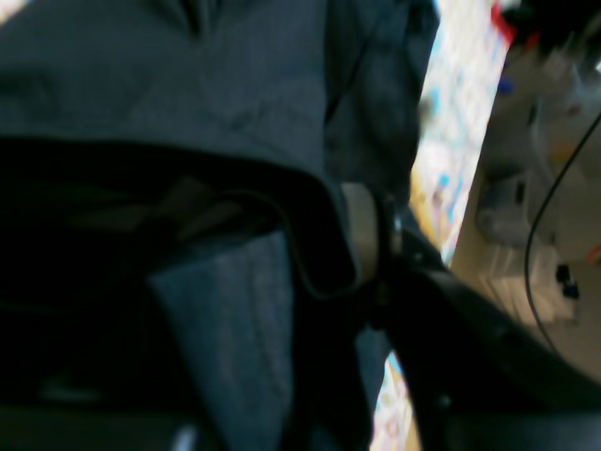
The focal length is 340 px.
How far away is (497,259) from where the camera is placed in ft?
6.829

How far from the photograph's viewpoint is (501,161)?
220.9 centimetres

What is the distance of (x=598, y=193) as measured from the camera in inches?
82.25

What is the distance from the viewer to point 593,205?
2.112 m

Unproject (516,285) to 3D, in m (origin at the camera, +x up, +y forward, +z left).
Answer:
(-0.358, 1.928, -1.293)

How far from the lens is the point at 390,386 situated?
20.9 centimetres

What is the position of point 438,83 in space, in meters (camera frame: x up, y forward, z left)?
(0.131, 0.305, -0.128)

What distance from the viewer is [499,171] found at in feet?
7.312

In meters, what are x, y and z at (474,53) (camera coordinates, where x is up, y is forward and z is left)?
(0.187, 0.354, -0.189)

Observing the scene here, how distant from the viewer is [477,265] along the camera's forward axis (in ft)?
6.838

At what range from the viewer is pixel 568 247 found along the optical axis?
2187 millimetres

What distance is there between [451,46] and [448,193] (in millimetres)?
154

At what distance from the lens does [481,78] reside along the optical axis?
35.8cm
